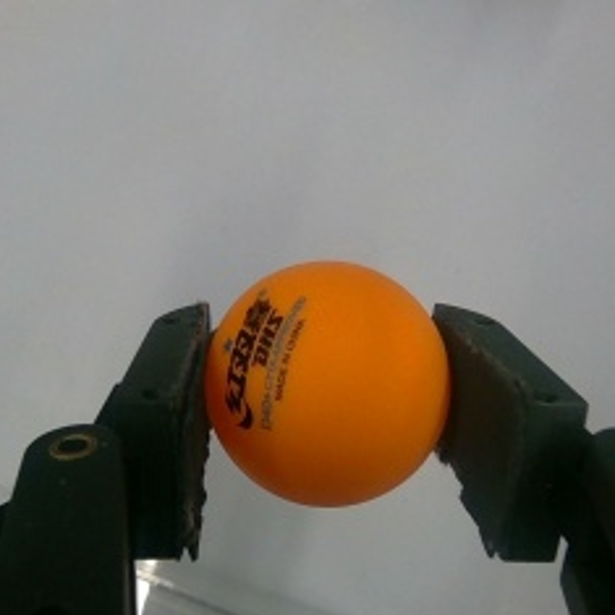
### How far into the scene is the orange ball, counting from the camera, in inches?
About 2.8 inches.

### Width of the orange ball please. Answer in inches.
About 1.3 inches.

